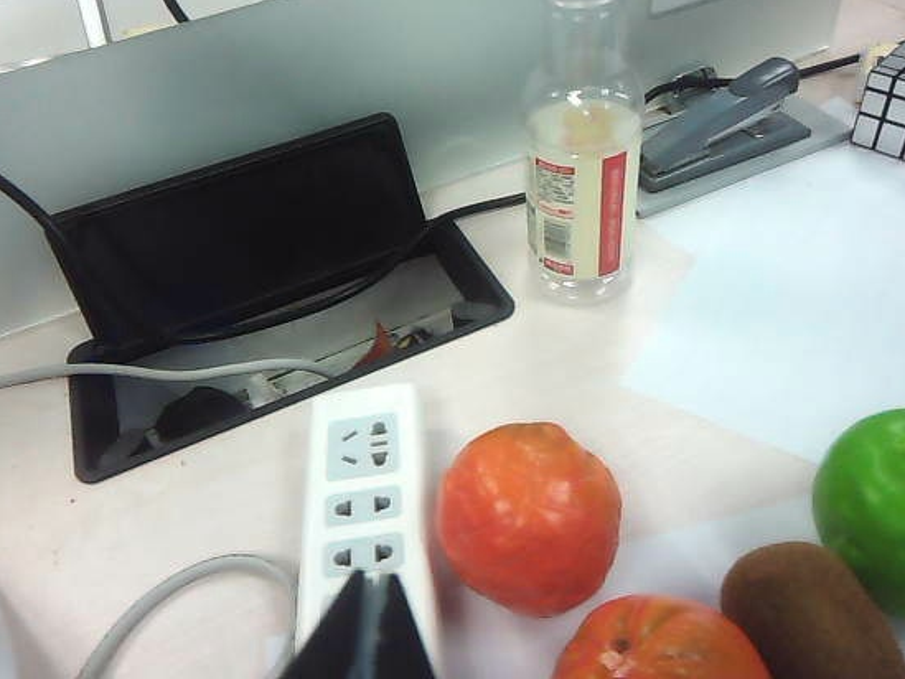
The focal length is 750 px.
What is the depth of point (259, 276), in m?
0.493
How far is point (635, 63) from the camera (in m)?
0.561
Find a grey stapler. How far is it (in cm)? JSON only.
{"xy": [732, 126], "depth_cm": 51.5}
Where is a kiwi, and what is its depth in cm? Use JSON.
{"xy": [805, 612], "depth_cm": 25.7}
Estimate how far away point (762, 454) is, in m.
0.367
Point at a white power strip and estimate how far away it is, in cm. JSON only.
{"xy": [365, 523], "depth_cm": 32.5}
